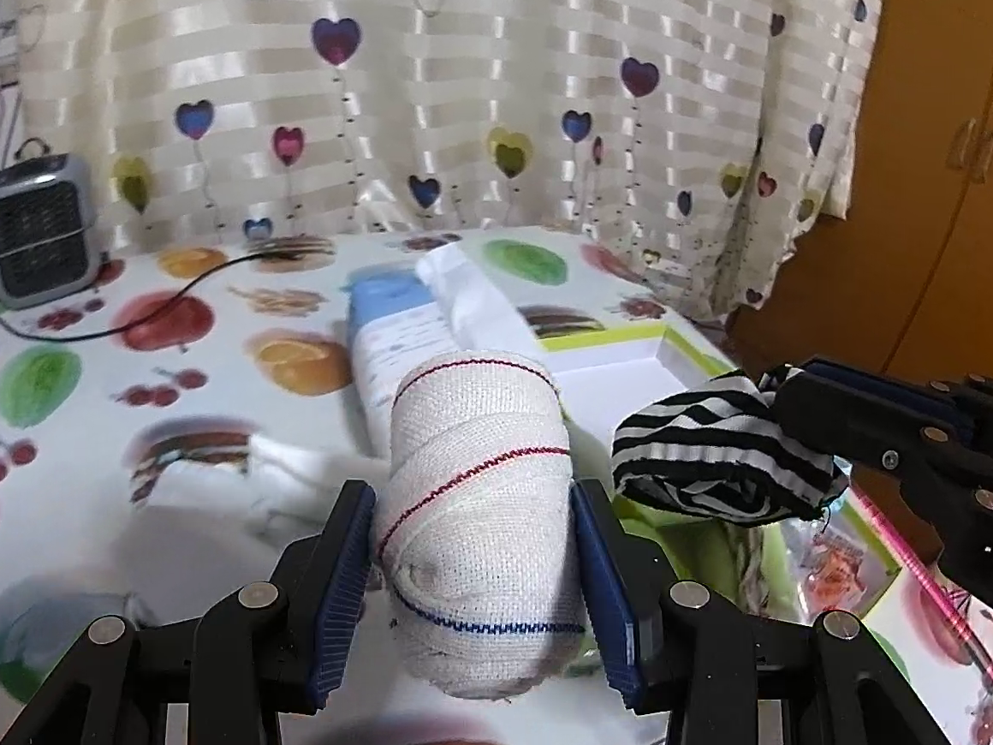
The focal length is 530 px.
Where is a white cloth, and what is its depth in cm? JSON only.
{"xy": [472, 533], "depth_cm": 9.5}
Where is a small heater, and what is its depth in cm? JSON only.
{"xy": [34, 205], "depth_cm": 33.0}
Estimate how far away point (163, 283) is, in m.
0.44
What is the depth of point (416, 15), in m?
0.53
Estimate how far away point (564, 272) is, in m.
0.55
